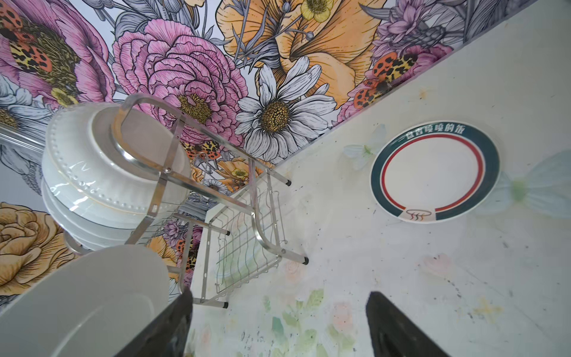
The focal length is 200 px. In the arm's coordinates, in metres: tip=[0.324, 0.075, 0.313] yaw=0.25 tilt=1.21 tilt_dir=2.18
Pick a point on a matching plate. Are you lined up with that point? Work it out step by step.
Matching plate: pixel (432, 170)
Going straight down, the gripper lands at: (429, 323)
Offset right in the picture ≈ 0.085 m
Offset up in the picture ≈ 0.207 m
Picture right, in the arm's axes = (cos(yaw), sin(yaw)) = (cos(0.25), sin(0.25)) = (0.969, 0.247)
Picture up, in the arm's axes = (-sin(yaw), cos(yaw)) = (-0.247, 0.969)
Move = offset right * picture right + offset up * picture up = 0.085 * (0.969, 0.247) + 0.207 * (-0.247, 0.969) = (0.031, 0.222) m
Target = tip + move = (0.324, 0.075) + (0.031, 0.222) = (0.355, 0.297) m
Length of the move = sqrt(0.031^2 + 0.222^2) = 0.224 m
Lined up (within 0.02 m)? 0.224 >= 0.02, so no
